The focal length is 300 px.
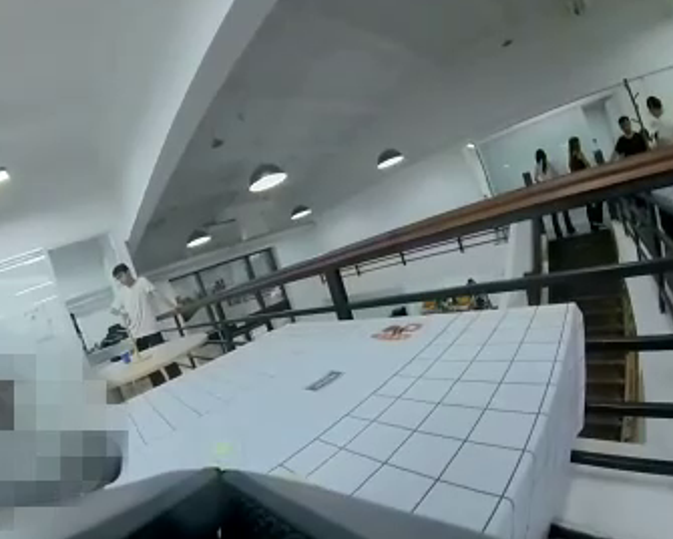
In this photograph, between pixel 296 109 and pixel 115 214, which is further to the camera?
pixel 296 109

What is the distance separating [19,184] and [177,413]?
414.6cm

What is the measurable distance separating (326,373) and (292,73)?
4.273 metres

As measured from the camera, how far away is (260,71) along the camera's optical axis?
3477mm

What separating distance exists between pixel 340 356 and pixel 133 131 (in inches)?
108.79

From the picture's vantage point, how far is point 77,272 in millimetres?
3063

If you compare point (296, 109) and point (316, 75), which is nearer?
point (316, 75)

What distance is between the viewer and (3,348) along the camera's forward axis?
2.078 metres

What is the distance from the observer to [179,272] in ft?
16.488

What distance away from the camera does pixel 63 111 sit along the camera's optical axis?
7.720ft

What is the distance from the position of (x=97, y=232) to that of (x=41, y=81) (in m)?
1.943

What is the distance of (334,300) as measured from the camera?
4.263ft

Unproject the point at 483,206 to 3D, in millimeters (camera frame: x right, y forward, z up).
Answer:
(392, 846, 170)

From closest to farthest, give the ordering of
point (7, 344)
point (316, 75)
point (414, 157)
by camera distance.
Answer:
point (7, 344), point (316, 75), point (414, 157)

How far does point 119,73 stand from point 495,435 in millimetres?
3318

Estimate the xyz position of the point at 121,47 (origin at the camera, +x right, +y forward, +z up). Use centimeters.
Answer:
(-157.6, 190.3, 199.1)

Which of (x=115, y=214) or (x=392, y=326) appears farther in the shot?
(x=115, y=214)

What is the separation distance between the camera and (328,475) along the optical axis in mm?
313

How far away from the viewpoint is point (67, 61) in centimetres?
192.7

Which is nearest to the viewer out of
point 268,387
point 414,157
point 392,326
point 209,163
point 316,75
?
point 268,387

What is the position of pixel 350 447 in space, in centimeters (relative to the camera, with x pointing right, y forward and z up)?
(3.0, 36.2, -22.4)

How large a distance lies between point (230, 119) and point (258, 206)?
2150 millimetres

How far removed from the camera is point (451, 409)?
0.396 metres
